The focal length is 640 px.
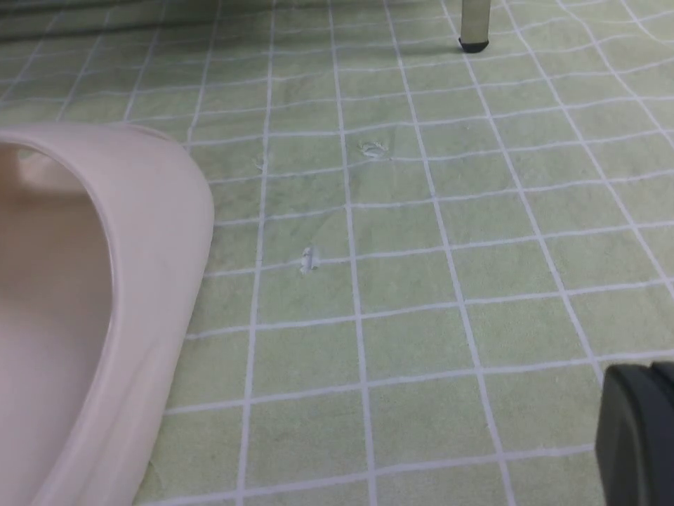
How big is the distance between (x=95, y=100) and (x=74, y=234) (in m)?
0.19

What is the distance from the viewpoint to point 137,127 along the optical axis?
0.44 meters

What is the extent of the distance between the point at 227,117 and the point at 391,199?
147 mm

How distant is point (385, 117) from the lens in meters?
0.43

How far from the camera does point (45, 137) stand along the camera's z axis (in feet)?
0.91

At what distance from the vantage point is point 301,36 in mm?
531

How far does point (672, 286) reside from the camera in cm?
29.7

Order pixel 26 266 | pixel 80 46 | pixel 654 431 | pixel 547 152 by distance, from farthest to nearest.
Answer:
pixel 80 46 → pixel 547 152 → pixel 26 266 → pixel 654 431

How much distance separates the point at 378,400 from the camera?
0.876 feet

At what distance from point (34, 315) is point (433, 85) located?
29.9 centimetres

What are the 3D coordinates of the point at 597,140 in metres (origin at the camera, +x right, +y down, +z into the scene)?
(0.163, -0.071, 0.390)

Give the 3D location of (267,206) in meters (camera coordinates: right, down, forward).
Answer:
(-0.040, -0.027, 0.370)

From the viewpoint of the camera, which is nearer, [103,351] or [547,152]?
[103,351]

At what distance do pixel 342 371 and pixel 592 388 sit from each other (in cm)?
10.6

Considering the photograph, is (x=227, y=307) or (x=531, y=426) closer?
(x=531, y=426)

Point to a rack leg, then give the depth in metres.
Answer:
(474,29), 0.479 metres

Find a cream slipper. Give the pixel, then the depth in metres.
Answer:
[35, 296], 0.306 metres

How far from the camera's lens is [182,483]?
0.25 meters

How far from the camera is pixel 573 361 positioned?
0.890ft
